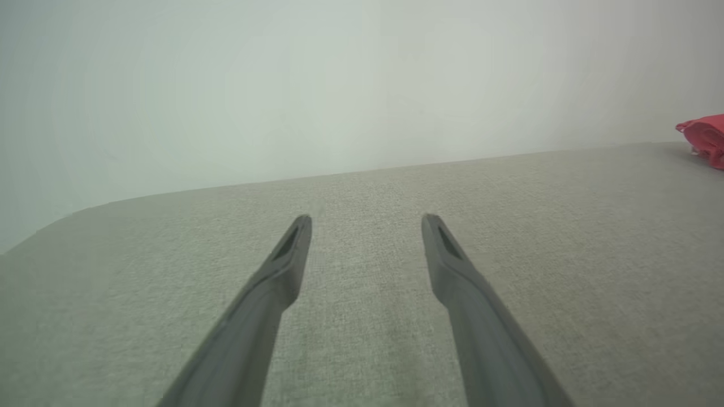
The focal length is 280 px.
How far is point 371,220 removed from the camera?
0.26 m

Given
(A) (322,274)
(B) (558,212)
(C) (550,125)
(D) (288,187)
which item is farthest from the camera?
(C) (550,125)

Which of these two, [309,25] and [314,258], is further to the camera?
[309,25]

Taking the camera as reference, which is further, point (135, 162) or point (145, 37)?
point (135, 162)

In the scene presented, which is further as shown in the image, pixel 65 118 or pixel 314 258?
pixel 65 118

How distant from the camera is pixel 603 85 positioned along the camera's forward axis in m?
0.54

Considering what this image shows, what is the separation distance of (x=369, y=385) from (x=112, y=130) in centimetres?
58.8

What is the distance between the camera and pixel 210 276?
208 millimetres

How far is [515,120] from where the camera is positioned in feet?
1.82

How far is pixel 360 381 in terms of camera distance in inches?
5.56

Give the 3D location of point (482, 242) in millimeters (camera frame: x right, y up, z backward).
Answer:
(97, -22, -223)

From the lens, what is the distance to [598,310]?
0.17m

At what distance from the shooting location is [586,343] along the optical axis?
0.15 m

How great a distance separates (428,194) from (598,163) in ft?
0.82

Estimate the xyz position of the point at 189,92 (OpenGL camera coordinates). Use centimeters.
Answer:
(-28.9, 20.5, -44.7)

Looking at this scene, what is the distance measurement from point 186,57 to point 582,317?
22.77 inches

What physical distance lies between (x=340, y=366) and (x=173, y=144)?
51.2 cm

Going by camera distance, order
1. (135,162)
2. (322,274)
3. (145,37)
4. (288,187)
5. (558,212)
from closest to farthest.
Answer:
(322,274), (558,212), (288,187), (145,37), (135,162)

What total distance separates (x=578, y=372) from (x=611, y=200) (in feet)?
0.71

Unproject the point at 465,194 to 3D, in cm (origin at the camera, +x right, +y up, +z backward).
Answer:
(11.0, 2.2, -29.4)

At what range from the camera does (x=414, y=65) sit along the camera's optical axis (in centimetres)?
47.7

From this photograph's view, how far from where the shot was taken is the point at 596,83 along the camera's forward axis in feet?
1.77

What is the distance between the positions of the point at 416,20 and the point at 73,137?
61.8cm
